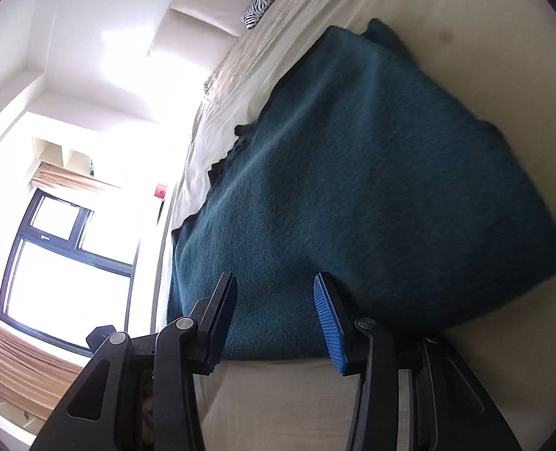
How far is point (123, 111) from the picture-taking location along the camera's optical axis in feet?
5.83

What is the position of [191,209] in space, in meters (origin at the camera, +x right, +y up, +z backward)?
(-0.223, 0.041, -0.578)

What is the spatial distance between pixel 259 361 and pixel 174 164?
7.146ft

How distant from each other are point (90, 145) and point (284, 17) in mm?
2094

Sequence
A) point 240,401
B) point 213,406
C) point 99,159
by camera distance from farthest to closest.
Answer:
point 99,159 > point 213,406 > point 240,401

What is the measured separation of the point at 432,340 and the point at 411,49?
18.1cm

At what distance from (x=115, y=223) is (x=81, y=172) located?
730 mm

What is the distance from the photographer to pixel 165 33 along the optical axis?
1.14 metres

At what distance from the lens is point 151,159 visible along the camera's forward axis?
6.331 ft

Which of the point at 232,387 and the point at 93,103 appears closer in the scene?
the point at 232,387

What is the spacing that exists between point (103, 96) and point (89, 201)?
1.11 meters

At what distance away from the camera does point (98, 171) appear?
1.92m

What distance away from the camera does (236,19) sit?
111.6 cm

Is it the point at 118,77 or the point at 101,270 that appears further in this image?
the point at 101,270

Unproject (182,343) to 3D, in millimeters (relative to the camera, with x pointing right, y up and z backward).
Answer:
(-32, -40, -68)

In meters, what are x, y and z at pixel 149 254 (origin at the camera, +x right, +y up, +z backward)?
(-1.267, -0.294, -2.088)

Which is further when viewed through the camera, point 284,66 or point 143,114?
point 143,114

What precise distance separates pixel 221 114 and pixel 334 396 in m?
0.71

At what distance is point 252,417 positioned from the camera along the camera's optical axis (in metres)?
0.16

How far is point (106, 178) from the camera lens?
2.03 meters

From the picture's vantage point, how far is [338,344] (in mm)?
71

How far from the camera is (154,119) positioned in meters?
1.94

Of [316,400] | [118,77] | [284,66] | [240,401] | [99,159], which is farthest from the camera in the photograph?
[99,159]
